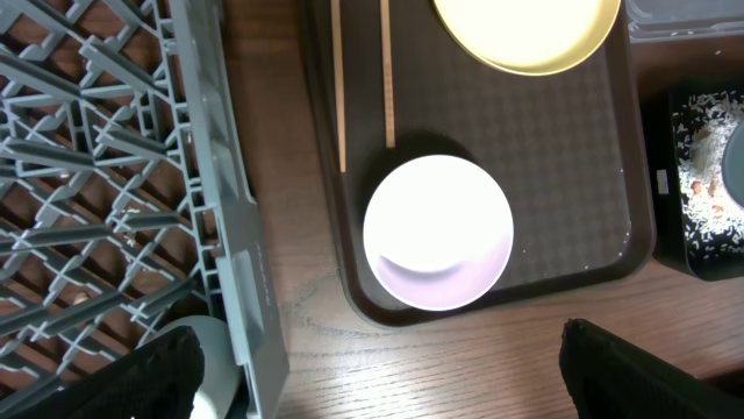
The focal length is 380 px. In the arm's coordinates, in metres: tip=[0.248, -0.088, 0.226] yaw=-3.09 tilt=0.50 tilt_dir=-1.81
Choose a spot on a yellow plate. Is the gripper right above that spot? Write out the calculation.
Yellow plate: at (530, 36)
Going straight down, the gripper lands at: (331, 255)
Error right in the picture ≈ 0.181 m
Error up in the picture ≈ 0.203 m
Picture right, in the arm's axes = (cos(yaw), sin(yaw)) = (cos(-3.09), sin(-3.09)) = (-0.999, -0.052)
Picture up, in the arm's axes = (-sin(yaw), cos(yaw)) = (0.052, -0.999)
Move = error right × picture right + error up × picture up = 0.181 × (-0.999, -0.052) + 0.203 × (0.052, -0.999) = (-0.170, -0.212) m
Target = tip + move = (0.248, -0.088) + (-0.170, -0.212) = (0.078, -0.300) m
Length of the move = √((-0.170)² + (-0.212)²) = 0.272 m
Lined up (within 0.02 m)? 0.272 ≥ 0.02, so no
